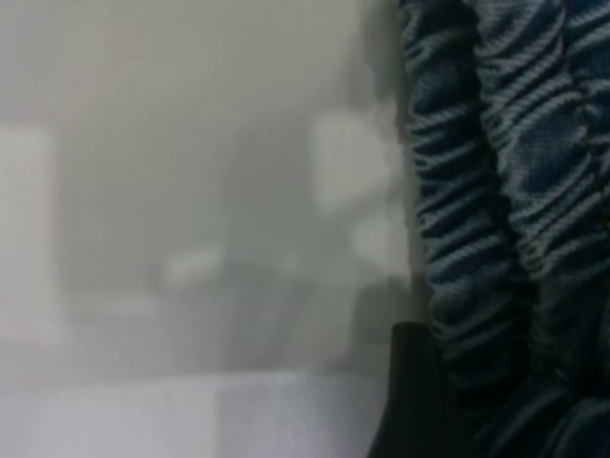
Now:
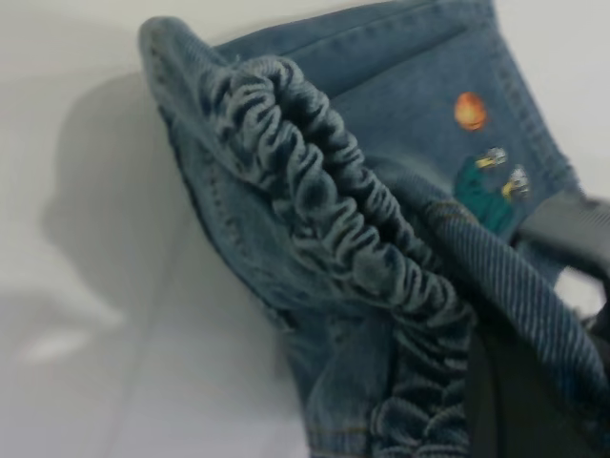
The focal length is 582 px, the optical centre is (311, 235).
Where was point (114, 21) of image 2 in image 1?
out of view
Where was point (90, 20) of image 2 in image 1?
out of view
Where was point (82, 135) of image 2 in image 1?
out of view
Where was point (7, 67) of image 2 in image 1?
out of view
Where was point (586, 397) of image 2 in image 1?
on the gripper
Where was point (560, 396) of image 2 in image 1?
on the gripper
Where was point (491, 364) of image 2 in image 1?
on the gripper
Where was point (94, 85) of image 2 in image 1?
out of view
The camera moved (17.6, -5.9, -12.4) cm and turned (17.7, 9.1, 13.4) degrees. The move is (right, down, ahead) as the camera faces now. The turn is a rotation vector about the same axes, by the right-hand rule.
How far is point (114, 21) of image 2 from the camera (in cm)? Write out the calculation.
In image 1: out of view, so can't triangulate
Depth by eye ≈ 33.0 cm
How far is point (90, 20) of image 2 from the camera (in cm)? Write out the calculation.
In image 1: out of view, so can't triangulate
Depth by eye ≈ 32.4 cm
